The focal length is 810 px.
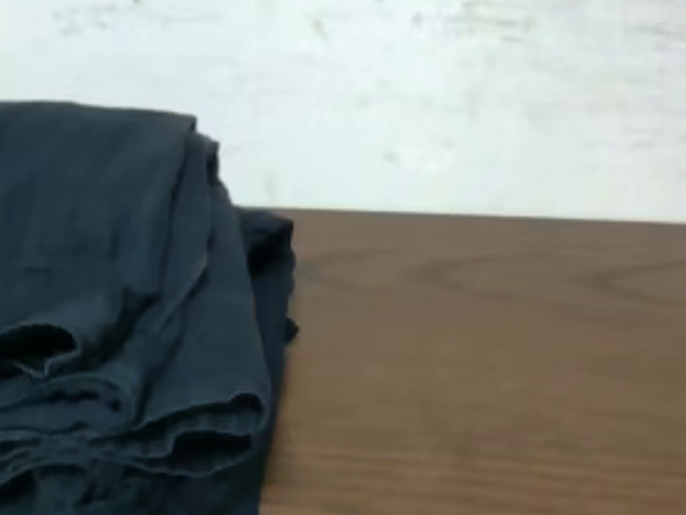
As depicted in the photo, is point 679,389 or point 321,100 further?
point 321,100

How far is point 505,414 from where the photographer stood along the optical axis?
395 millimetres

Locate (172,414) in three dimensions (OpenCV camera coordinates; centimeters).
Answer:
(-5.7, 5.3, 27.2)

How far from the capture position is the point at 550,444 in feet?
1.232

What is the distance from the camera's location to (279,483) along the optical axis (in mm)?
348

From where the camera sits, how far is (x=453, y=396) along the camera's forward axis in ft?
1.336

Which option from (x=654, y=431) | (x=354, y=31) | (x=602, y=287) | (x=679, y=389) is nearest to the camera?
(x=654, y=431)

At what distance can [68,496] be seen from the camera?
259 millimetres

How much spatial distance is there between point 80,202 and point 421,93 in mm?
294

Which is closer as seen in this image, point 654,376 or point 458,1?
point 654,376

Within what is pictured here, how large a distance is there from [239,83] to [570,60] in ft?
0.749

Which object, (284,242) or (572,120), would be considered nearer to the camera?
(284,242)

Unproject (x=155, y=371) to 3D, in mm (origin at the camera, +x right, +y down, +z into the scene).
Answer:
(-66, 40, 284)

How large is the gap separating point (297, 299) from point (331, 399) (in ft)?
0.341

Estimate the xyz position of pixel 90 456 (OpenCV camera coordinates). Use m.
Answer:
(-0.081, 0.064, 0.260)

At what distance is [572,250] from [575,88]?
0.369 ft

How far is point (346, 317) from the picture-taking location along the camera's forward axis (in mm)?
477

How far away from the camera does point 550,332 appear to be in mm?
468

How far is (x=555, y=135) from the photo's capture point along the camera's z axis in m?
0.585

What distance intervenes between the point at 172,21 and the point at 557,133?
277 mm

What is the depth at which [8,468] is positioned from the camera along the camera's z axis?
0.833ft

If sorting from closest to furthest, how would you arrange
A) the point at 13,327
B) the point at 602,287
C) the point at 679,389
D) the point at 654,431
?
the point at 13,327, the point at 654,431, the point at 679,389, the point at 602,287
